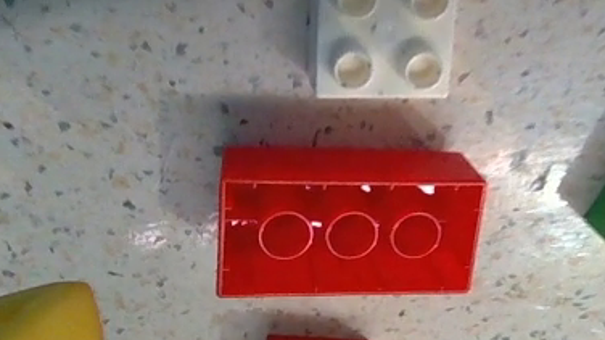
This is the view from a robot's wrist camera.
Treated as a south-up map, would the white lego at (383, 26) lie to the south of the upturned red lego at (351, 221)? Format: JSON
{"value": "yes"}
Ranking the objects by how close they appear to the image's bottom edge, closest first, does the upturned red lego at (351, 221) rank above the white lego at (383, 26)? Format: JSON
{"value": "yes"}
